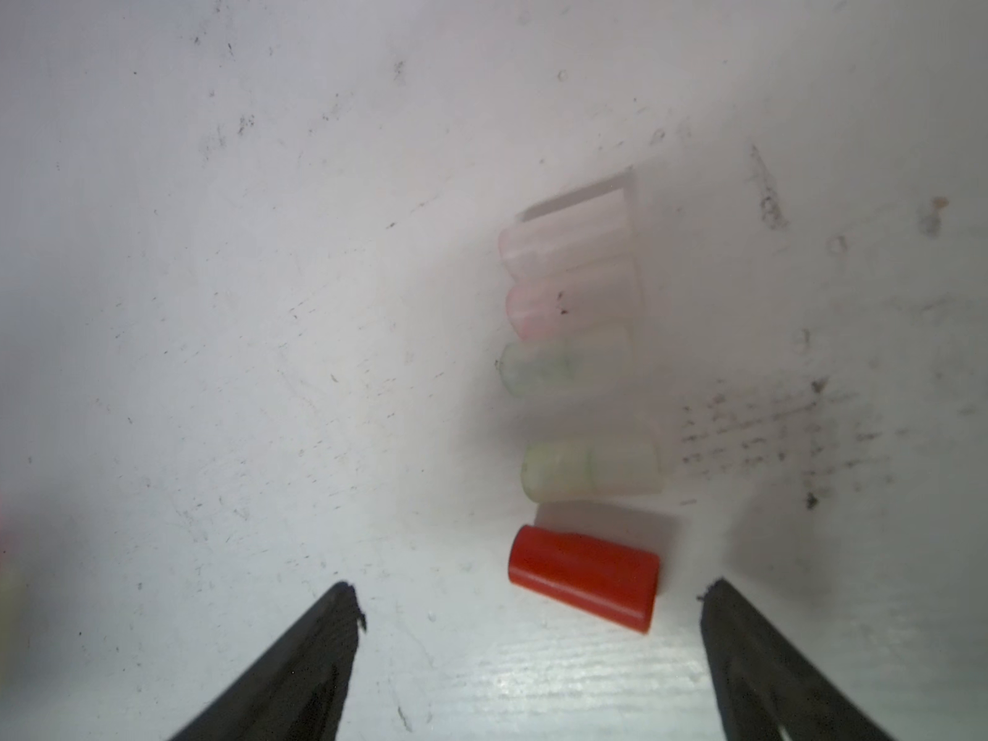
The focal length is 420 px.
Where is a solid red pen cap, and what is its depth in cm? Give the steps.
Location: (598, 575)
Edges: (510, 556), (655, 594)
Size in the image = sqrt((655 - 510)^2 + (594 - 556)^2) = 150 px
True size ≈ 4.0 cm
Depth = focal length * true size / size in the image = 420 * 4.0 / 150 = 11.2 cm
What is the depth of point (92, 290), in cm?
23.1
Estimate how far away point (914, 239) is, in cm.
9.2
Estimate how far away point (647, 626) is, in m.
0.103
